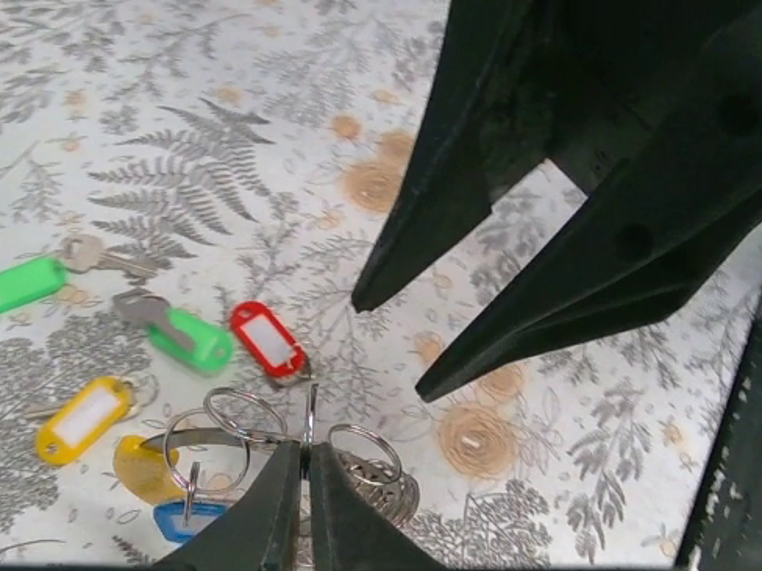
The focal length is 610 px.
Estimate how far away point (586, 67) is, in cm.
14.6
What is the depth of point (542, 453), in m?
0.302
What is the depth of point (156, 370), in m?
0.296
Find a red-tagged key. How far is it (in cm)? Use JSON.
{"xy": [256, 326], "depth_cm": 31.2}
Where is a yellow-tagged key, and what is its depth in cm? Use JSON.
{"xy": [103, 401], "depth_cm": 27.9}
